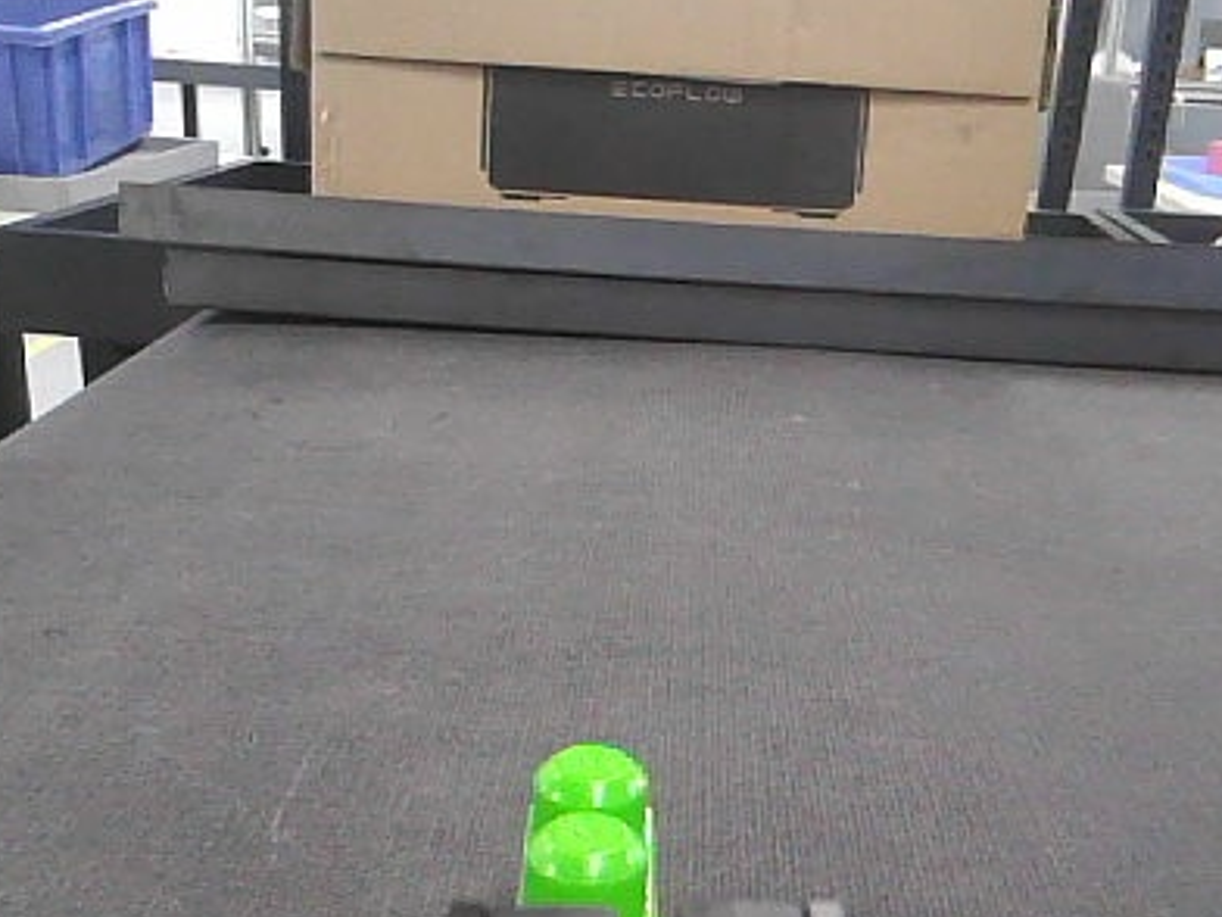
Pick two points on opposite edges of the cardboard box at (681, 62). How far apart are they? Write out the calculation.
Actual size ≈ 44.2 cm
Edge pixels: (316, 62), (1042, 62)
Apparent size = 1042 − 316 = 726 px
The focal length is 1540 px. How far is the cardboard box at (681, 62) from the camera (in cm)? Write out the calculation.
Depth = focal length × actual size ÷ apparent size = 1540 × 44.2 ÷ 726 = 93.8 cm
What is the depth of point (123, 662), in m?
0.515
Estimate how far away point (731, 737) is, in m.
0.487
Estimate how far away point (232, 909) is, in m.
0.385
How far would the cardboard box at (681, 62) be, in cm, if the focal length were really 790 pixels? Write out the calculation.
Depth = focal length × actual size ÷ apparent size = 790 × 44.2 ÷ 726 = 48.1 cm
